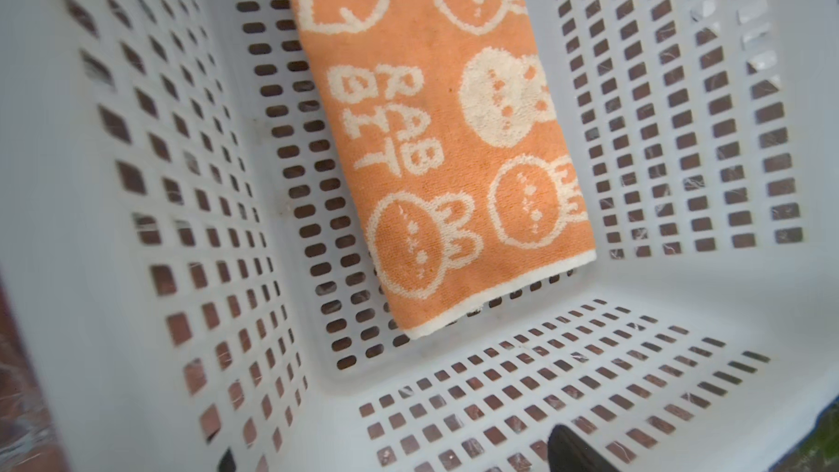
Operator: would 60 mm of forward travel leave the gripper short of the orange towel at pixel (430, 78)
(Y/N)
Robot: Y
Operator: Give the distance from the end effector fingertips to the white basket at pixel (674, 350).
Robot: 145 mm
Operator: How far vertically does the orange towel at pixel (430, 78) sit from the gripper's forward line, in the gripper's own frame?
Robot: Up 97 mm
